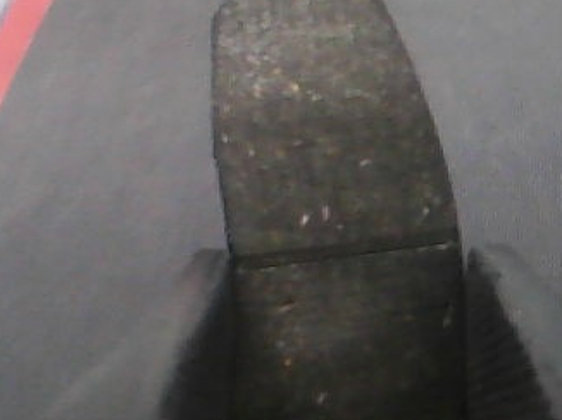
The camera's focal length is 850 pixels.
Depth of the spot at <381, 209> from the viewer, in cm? Looking through the camera, the spot at <381, 209> is about 11.8 cm away.
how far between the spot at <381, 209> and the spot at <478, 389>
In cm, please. From the spot at <381, 209> to the spot at <478, 389> it is 2.7 cm.
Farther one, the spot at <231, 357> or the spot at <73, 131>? Checking the spot at <231, 357> against the spot at <73, 131>, the farther from the camera turns out to be the spot at <73, 131>.
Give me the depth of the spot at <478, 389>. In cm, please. Seen from the camera, the spot at <478, 389> lies at a depth of 11.4 cm.
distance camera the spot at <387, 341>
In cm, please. In camera coordinates, the spot at <387, 341> has a depth of 12.0 cm.
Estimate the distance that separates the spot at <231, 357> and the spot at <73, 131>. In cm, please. In the real scene, the spot at <231, 357> and the spot at <73, 131> are separated by 54.9 cm, point to point.
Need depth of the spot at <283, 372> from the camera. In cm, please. The depth of the spot at <283, 372> is 12.0 cm.
